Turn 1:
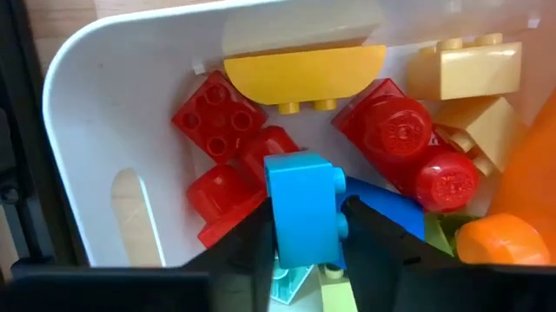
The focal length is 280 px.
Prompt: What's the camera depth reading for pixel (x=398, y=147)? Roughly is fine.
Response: 11 centimeters

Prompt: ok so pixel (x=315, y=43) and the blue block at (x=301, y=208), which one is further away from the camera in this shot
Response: Pixel (x=315, y=43)

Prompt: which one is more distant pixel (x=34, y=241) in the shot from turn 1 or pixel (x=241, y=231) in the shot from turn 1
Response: Pixel (x=34, y=241) in the shot from turn 1

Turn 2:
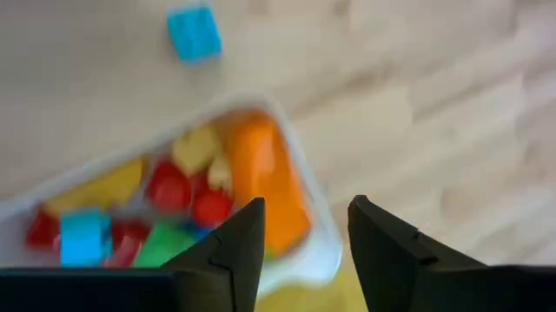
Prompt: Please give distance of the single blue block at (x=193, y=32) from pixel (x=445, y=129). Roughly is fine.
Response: 27 centimeters

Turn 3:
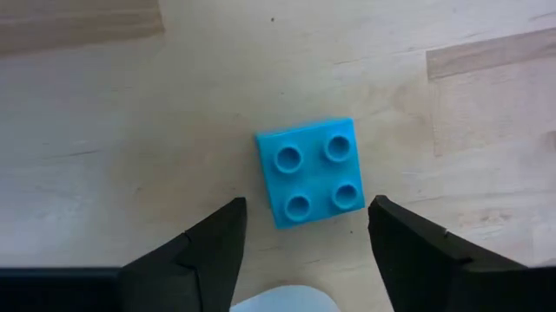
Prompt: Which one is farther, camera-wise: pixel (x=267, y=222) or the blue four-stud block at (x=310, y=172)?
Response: Pixel (x=267, y=222)

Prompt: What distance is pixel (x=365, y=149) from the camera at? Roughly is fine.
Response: 11 centimeters

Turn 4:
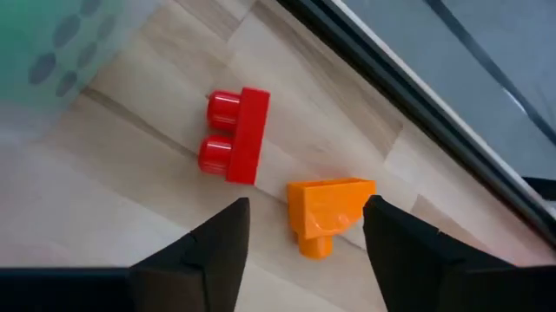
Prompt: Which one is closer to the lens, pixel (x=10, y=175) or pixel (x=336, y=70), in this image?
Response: Pixel (x=10, y=175)

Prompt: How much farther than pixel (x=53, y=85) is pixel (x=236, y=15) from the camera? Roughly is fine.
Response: 4 centimeters

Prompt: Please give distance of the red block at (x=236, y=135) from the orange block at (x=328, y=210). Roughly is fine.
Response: 9 centimeters

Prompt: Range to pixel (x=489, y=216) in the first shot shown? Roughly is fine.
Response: 12 centimeters

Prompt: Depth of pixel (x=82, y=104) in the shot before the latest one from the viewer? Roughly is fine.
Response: 10 centimeters

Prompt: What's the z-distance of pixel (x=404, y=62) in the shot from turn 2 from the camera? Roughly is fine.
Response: 27 centimeters

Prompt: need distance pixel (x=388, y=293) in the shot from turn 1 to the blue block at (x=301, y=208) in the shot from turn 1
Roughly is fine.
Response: 3 centimeters

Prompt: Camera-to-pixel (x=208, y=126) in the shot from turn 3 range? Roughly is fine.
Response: 10 centimeters

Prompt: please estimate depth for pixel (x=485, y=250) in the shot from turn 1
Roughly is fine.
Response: 11 centimeters

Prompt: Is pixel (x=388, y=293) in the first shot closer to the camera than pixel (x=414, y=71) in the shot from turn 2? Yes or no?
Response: Yes

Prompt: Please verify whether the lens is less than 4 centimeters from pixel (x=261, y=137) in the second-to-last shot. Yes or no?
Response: No

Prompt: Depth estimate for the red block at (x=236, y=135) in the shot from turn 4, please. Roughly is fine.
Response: 18 centimeters

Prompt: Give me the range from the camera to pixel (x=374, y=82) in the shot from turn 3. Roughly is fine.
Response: 11 centimeters

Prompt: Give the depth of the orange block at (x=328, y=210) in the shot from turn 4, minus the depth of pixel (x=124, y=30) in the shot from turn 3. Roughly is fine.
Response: 11 centimeters

